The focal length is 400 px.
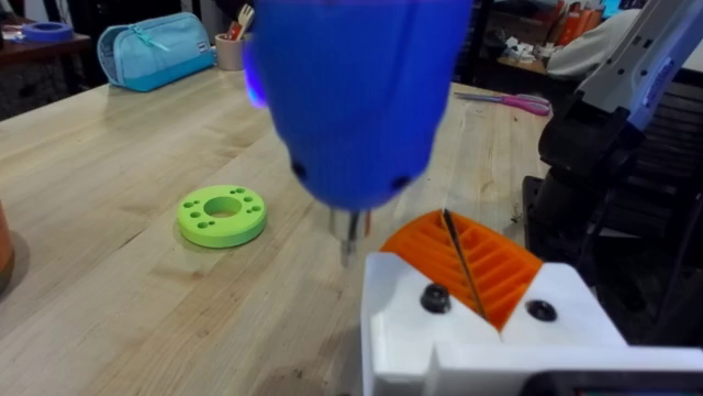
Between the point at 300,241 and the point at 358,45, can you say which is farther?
the point at 300,241

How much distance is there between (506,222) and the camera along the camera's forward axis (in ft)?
1.686

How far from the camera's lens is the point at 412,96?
8.6 centimetres

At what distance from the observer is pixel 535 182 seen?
0.579 metres

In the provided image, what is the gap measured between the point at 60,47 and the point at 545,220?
150.3 cm

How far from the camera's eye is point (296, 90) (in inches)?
3.43

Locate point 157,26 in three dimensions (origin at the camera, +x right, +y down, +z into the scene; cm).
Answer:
(-35.1, -32.2, 73.7)

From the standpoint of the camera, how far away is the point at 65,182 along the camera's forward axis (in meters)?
0.477

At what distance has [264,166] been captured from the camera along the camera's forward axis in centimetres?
55.5

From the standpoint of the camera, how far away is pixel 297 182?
53.3 cm

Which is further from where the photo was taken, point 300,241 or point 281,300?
point 300,241

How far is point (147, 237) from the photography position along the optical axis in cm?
41.7

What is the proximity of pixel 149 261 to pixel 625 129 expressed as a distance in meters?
0.497

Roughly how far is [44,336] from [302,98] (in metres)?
0.346

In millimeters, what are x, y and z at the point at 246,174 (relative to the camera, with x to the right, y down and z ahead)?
(-136, -37, 534)

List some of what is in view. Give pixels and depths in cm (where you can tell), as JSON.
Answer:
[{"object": "orange-tan curve", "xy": [3, 248]}, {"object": "screwdriver", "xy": [352, 99], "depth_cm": 8.3}, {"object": "blue pouch", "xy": [154, 50], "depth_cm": 72.1}]

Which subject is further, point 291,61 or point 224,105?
point 224,105

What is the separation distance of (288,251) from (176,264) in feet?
0.360
